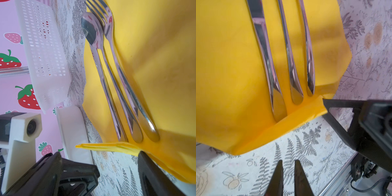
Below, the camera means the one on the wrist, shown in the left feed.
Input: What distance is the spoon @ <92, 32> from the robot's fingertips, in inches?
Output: 5.3 inches
